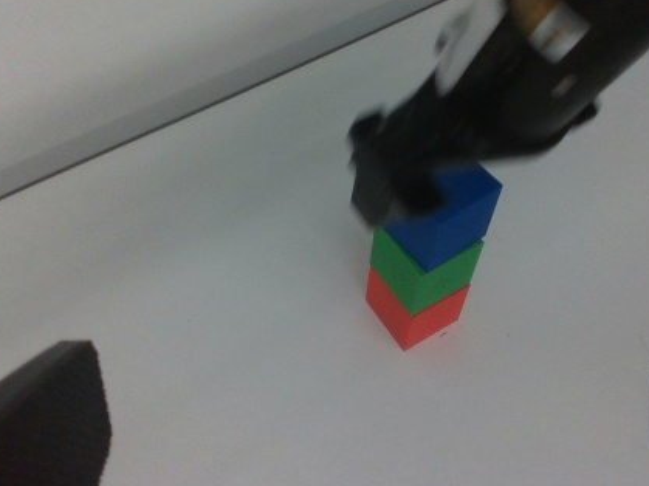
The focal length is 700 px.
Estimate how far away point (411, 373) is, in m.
0.490
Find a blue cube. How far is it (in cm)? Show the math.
Pixel: (436, 236)
Edge pixels: (410, 254), (490, 175)
Apparent size = √((490 − 410)² + (254 − 175)²) = 112 px
Actual size ≈ 6.6 cm
Distance from the camera = focal length × actual size / apparent size = 700 × 6.6 / 112 = 41.2 cm
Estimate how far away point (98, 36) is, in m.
0.587
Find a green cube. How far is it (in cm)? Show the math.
Pixel: (418, 285)
Edge pixels: (375, 270), (469, 280)
Apparent size = √((469 − 375)² + (280 − 270)²) = 95 px
Actual size ≈ 6.2 cm
Distance from the camera = focal length × actual size / apparent size = 700 × 6.2 / 95 = 45.7 cm
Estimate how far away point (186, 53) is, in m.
0.657
